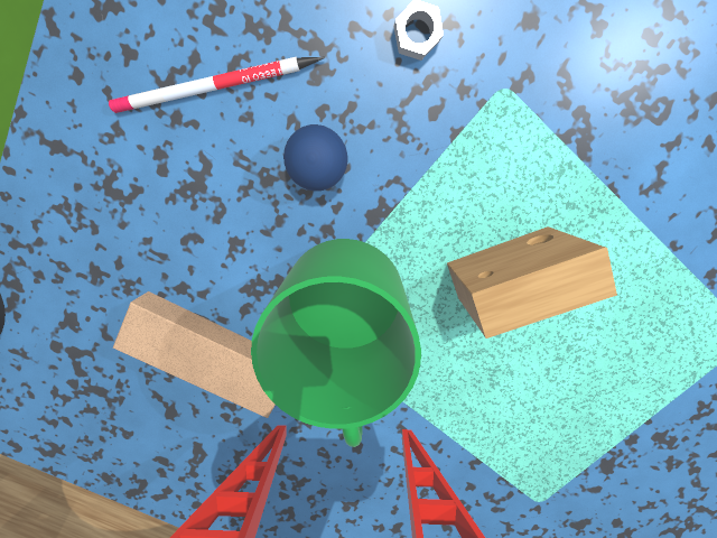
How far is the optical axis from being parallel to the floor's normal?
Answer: 16°
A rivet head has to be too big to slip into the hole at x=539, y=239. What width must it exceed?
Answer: 0.6 inches
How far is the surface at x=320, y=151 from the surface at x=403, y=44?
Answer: 3.2 inches
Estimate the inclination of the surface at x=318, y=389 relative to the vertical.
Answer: 0°
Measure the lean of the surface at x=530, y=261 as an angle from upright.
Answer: 0°
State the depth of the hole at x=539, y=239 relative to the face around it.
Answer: 0.2 inches
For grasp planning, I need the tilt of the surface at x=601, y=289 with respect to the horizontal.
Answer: 0°
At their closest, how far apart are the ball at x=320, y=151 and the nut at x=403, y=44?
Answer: 2.4 inches
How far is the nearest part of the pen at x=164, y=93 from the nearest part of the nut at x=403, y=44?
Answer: 1.8 inches
